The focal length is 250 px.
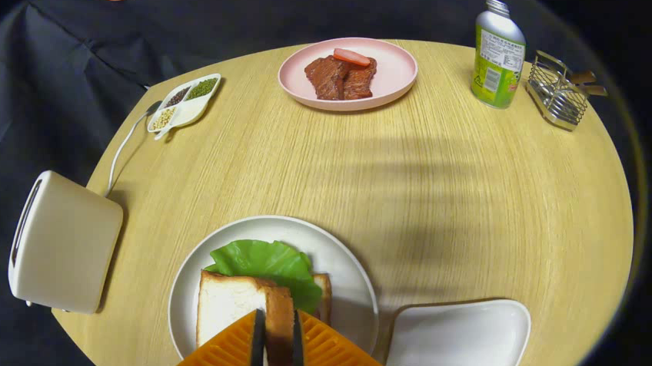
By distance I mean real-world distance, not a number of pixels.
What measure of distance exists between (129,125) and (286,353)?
681mm

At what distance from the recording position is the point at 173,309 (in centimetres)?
18.5

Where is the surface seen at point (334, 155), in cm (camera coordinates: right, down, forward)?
(1.0, -3.5, 27.7)

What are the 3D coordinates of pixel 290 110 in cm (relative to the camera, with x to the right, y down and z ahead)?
(-4.6, -11.9, 33.9)

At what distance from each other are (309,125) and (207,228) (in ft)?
0.629

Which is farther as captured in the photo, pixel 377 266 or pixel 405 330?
pixel 377 266

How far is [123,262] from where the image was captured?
0.266m

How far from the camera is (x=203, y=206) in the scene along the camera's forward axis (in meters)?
0.286

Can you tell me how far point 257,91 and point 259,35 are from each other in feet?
1.046

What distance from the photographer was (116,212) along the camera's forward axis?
0.285 metres

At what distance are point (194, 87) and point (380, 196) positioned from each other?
450mm

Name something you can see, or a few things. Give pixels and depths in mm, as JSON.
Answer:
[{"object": "white plate", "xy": [352, 272], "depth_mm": 195}, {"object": "small white dish", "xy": [184, 105], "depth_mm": 407}, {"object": "pink plate", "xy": [394, 77], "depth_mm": 320}, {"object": "bench", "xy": [433, 180], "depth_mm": 234}, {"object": "cream toaster", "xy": [64, 242], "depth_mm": 186}, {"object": "white tray", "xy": [464, 345], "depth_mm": 141}]

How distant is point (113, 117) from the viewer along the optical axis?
702mm

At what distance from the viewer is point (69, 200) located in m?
0.202

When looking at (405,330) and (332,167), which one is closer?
(405,330)

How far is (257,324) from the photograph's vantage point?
0.111 meters

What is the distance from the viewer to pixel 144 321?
0.688ft

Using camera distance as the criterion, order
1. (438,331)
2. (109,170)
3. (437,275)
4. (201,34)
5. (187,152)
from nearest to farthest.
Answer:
(438,331) → (437,275) → (187,152) → (109,170) → (201,34)
